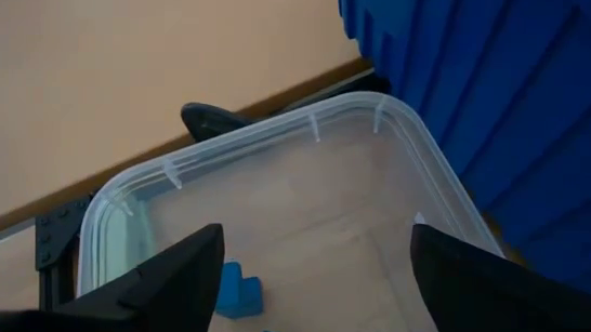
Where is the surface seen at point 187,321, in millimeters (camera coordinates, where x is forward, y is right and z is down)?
(76, -24, 35)

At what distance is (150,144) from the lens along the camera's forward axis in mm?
402

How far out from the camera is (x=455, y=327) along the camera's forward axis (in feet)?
0.27

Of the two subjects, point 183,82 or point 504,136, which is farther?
point 183,82

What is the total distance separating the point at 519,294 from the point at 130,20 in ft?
1.99

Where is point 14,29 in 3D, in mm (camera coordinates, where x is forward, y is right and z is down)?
(581, -471, -228)

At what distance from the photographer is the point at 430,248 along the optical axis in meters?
0.09

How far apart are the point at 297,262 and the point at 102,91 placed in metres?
0.36

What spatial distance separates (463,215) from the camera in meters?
0.15

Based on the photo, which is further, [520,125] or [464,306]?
[520,125]

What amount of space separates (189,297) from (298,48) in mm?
404

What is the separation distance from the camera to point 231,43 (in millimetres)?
465

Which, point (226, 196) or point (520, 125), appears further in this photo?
point (226, 196)

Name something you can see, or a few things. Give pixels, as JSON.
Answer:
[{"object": "clear tub", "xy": [265, 157]}]

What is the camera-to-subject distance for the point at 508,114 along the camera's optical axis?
0.677 feet

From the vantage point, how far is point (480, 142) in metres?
0.25

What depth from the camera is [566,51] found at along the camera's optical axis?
0.496ft

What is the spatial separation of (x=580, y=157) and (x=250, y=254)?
24.5 centimetres
